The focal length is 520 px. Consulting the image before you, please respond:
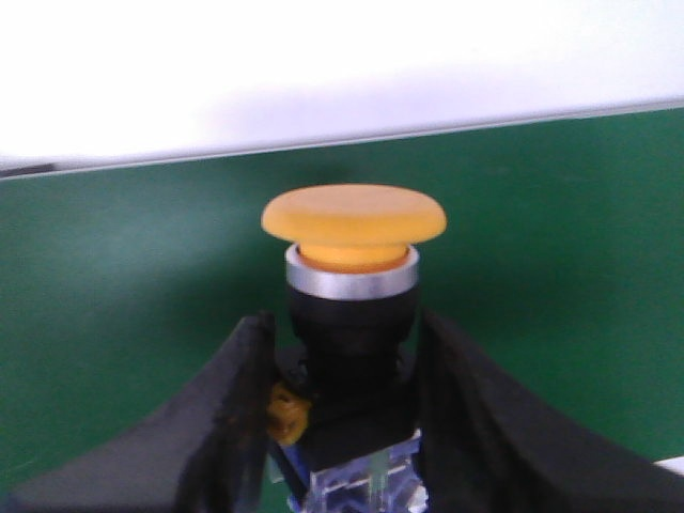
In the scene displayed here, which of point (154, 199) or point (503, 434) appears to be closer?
point (503, 434)

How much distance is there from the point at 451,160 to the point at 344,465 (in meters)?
0.12

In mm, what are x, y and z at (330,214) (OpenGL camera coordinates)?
(-3, 4, -113)

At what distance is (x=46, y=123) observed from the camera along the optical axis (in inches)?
7.58

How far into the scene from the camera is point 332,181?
19.4 centimetres

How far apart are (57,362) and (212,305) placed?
59 millimetres

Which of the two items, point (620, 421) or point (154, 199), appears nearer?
point (154, 199)

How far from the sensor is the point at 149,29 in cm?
19.2

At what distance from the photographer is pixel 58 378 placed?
19.5cm

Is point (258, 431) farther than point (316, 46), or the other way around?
point (316, 46)

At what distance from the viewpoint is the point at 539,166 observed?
0.672 ft

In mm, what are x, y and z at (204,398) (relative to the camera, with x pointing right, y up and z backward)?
(-22, -26, -84)

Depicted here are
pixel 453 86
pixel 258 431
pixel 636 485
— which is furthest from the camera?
pixel 453 86

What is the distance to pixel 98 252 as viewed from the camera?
189 mm

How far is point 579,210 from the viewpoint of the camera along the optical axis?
0.689 ft

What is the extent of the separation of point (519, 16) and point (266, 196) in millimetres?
124

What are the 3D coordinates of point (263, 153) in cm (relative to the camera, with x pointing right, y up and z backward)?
(-2.9, 2.9, -18.9)

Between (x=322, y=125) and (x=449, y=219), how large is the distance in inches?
2.45

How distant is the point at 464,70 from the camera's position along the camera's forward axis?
0.21 m

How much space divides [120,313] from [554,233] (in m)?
0.17

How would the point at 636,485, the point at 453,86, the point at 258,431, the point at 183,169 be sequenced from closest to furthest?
1. the point at 636,485
2. the point at 258,431
3. the point at 183,169
4. the point at 453,86

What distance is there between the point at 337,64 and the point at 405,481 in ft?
0.49

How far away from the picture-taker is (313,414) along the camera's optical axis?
11.2 cm
